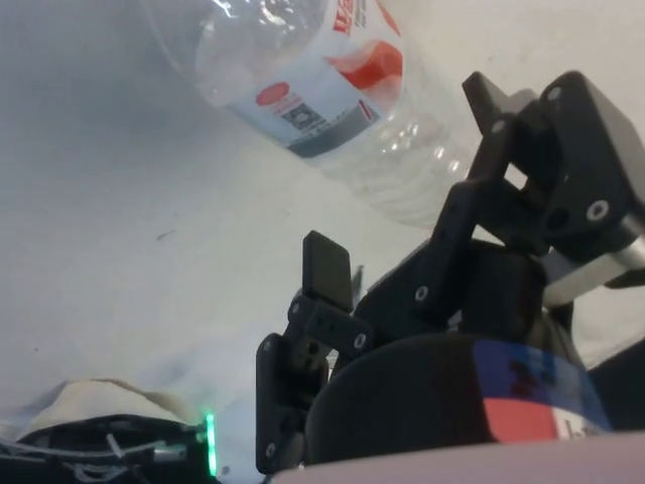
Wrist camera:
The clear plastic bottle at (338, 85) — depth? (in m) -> Close to 0.214 meters.
